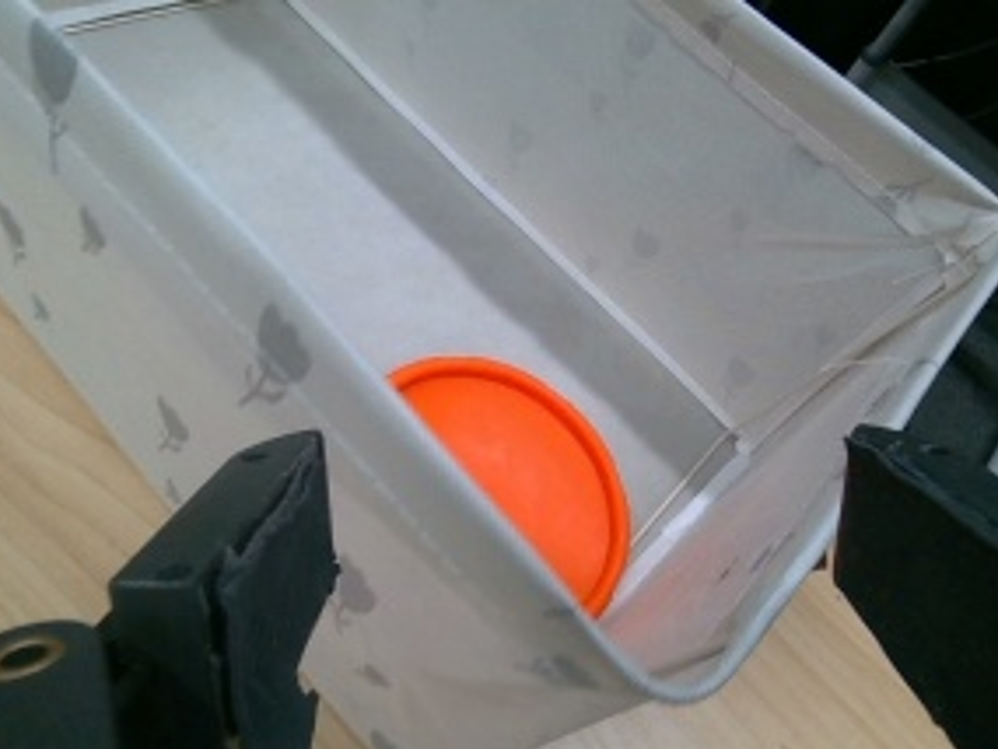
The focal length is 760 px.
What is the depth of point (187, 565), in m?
0.07
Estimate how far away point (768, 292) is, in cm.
40.0
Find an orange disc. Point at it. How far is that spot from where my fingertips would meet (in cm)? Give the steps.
Where the fingertips would meet: pixel (584, 464), depth ~ 11.2 cm
Orange disc: pixel (527, 467), depth ~ 37.7 cm
Ahead = object depth - fingertip depth = 37.7 - 11.2 = 26.5 cm
Right of the fingertips ~ -0.7 cm
Down from the fingertips ~ 1.7 cm
Straight-line distance = sqrt(ahead**2 + right**2 + down**2) = sqrt(26.5**2 + (-0.7)**2 + 1.7**2) = 26.6 cm
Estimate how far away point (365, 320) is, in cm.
41.2
